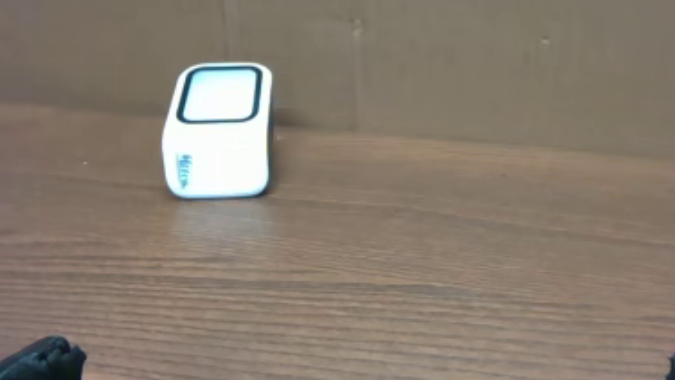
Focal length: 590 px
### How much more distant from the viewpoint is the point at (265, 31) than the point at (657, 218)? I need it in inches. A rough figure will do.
The point at (265, 31) is farther by 6 in.

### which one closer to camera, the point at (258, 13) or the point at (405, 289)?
That would be the point at (405, 289).

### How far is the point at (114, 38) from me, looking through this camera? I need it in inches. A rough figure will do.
Roughly 27 in from the viewpoint.

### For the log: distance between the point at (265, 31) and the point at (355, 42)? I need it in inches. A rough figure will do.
~4 in

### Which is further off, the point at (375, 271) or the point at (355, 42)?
I'd go with the point at (355, 42).

